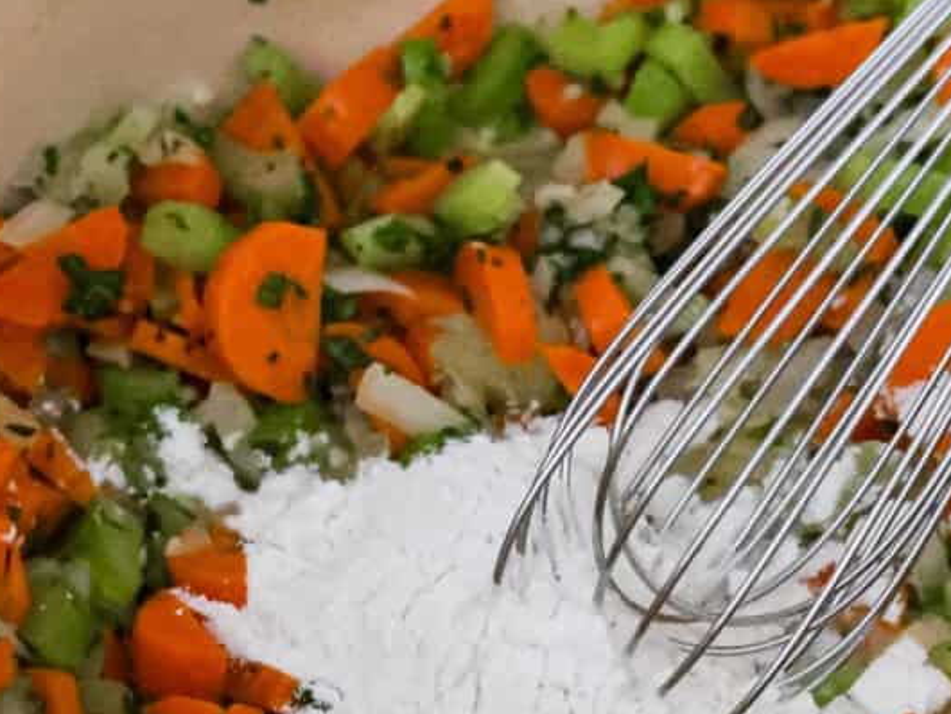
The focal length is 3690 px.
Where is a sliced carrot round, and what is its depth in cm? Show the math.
Position in the image: (268, 307)
Opposite edges: (262, 397), (273, 221)
Apparent size = sqrt((273 - 262)^2 + (397 - 221)^2) = 176 px
Physical size: about 2.2 cm
Depth = focal length * physical size / apparent size = 3690 * 2.2 / 176 = 46.1 cm
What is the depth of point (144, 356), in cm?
46.9
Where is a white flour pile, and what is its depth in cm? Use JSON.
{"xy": [506, 666], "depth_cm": 42.4}
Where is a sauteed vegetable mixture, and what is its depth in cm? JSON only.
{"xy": [487, 282], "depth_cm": 47.2}
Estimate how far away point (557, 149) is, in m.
0.498
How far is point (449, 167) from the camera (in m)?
0.493
